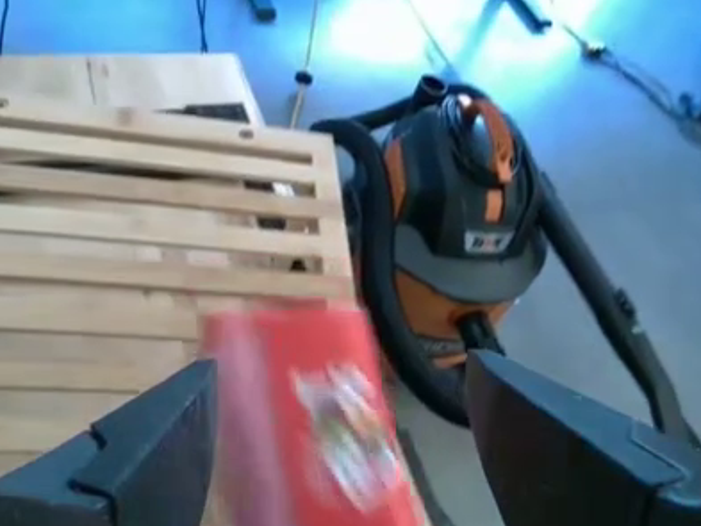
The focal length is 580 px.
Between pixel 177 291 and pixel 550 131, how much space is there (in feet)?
7.70

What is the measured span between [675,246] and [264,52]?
64.72 inches

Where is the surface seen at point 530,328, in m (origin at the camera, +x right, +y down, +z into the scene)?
(0.499, 0.186, 1.670)

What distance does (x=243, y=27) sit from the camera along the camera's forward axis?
2171 millimetres

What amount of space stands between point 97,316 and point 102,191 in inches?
2.88

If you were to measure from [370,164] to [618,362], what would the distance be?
1.01 m

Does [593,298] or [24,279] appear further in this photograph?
[593,298]

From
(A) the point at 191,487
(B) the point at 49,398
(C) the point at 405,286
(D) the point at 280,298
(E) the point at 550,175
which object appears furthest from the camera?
(E) the point at 550,175

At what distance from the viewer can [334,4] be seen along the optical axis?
247.3 centimetres

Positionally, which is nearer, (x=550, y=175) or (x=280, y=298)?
(x=280, y=298)

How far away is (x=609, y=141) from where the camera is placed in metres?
2.48

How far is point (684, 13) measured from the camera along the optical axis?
3496 millimetres

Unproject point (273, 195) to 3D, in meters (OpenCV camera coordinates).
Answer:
(-0.044, -0.038, 0.326)

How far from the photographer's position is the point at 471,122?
1158 millimetres

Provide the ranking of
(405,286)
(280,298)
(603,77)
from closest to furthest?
(280,298) → (405,286) → (603,77)

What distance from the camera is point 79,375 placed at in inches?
9.19

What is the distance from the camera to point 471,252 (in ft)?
3.76

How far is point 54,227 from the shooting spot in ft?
0.88

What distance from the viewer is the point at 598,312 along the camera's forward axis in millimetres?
1136

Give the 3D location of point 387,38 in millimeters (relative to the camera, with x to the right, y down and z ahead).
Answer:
(150, -937, 2449)

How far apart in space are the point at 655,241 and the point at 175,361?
2.24m

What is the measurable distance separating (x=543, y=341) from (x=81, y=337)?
1.57m

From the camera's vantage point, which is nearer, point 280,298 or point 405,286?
point 280,298
